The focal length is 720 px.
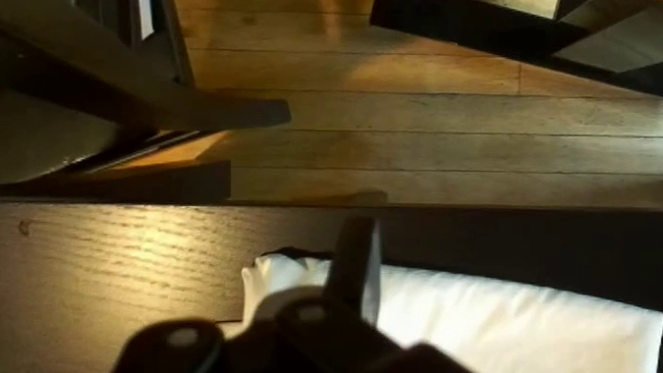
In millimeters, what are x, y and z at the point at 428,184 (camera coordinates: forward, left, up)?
(1234, -169, 4)

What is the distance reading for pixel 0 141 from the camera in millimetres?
771

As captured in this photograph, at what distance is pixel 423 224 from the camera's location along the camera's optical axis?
45.3 centimetres

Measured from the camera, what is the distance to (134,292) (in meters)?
0.476

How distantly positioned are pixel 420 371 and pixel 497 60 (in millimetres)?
1155

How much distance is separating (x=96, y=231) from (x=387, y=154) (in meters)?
0.804

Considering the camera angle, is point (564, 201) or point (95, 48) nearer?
point (95, 48)

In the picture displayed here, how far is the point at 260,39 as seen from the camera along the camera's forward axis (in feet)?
4.069

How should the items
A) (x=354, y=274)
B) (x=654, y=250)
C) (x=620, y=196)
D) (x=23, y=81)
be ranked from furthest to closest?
(x=620, y=196)
(x=654, y=250)
(x=23, y=81)
(x=354, y=274)

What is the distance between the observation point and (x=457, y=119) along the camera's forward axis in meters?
1.214

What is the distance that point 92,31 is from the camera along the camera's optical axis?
0.381m

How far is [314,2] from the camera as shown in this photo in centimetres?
122.0

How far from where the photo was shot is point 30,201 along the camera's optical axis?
479 millimetres

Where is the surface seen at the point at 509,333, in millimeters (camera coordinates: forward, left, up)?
(445, -112, -92)

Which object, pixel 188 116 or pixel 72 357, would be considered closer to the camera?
pixel 72 357

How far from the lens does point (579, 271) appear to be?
0.445 meters

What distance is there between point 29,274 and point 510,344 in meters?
0.301

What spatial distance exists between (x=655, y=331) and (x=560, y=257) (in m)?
0.076

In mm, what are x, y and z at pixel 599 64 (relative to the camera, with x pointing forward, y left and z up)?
(960, -374, 171)

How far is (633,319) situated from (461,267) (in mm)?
114

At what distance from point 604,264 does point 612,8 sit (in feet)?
1.057

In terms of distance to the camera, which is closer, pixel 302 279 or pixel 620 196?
pixel 302 279

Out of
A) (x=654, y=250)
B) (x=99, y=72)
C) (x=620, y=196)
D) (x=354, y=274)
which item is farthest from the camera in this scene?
(x=620, y=196)
